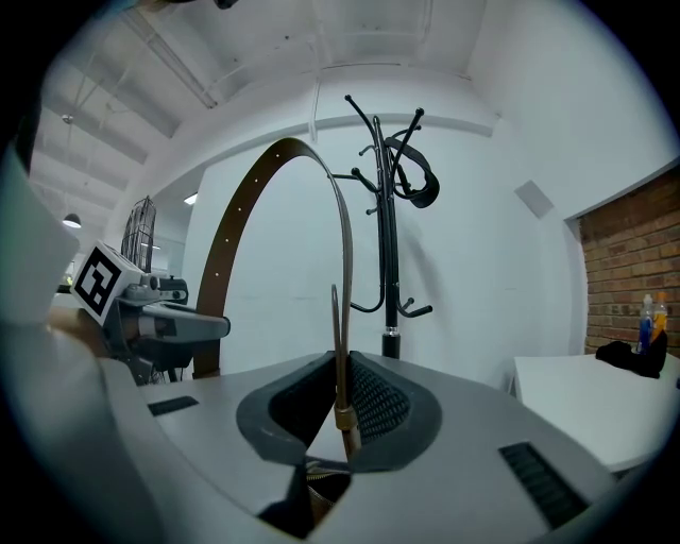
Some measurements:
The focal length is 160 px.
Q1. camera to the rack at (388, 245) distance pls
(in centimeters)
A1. 40.9 cm.

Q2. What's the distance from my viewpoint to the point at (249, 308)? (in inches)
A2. 30.6 in.

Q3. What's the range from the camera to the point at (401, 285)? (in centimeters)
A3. 67.1 cm.

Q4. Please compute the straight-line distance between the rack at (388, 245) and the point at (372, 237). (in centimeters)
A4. 32.2 cm.

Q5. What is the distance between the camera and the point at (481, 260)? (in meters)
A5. 0.621 m.

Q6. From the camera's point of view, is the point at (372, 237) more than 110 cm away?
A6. No.

